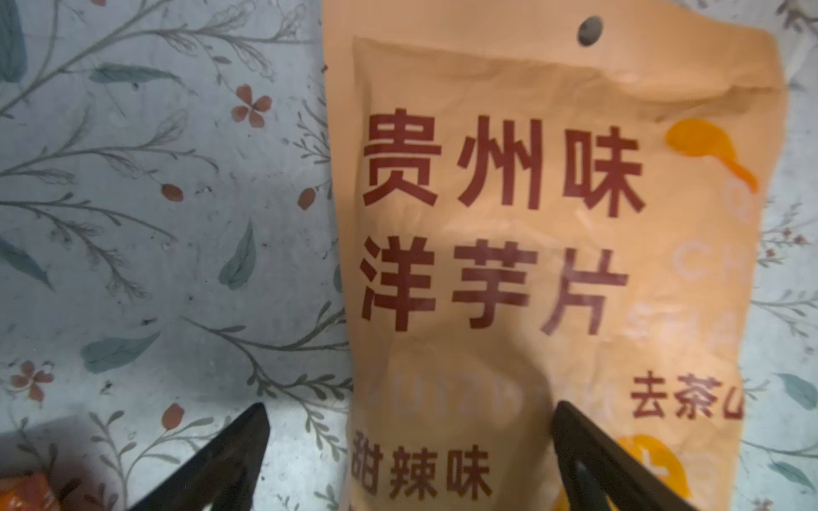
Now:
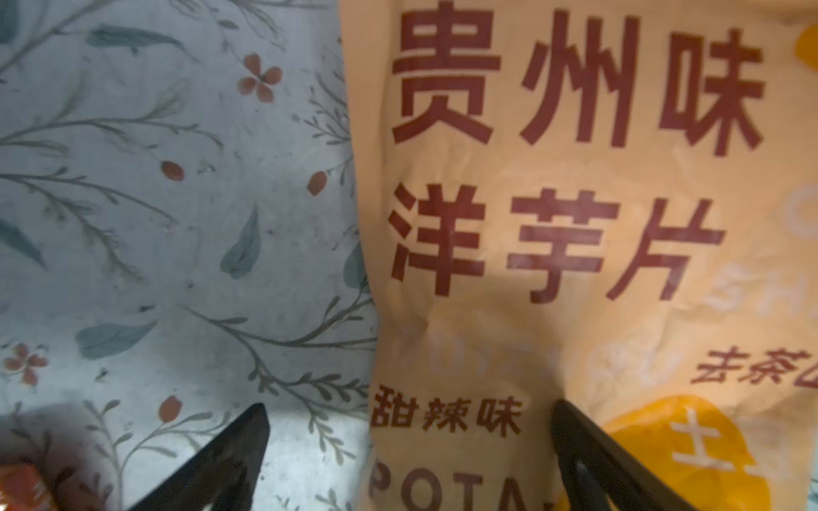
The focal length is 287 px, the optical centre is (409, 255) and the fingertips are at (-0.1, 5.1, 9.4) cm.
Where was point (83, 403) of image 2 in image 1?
[88, 416]
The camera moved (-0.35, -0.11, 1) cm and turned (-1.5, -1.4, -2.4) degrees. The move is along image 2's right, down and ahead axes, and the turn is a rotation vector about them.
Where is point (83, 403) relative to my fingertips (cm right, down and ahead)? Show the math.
In image 1: (88, 416)
Lens distortion: small
Without the rotation = (88, 416) rotated by (1.5, 1.4, 2.4) degrees = (101, 389)
Shift in x = 101 - 83 = 18 px
Pixels from centre = 101 - 409 = -308 px
Depth = (focal length * move right - pixels from centre * move ahead) / shift = (287 * (-0.35) - (-308) * 1) / 18 = (-100.45 - (-308)) / 18 = 207.55 / 18 = 11.5 cm
Right of the camera: about -13.1 cm
Down from the camera: about 5.6 cm
From the fingertips = (right, down, depth) - fingertips = (-13.1, 5.6, 11.5) - (-0.1, 5.1, 9.4) = (-13.0, 0.5, 2.1) cm
Between the fingers? no
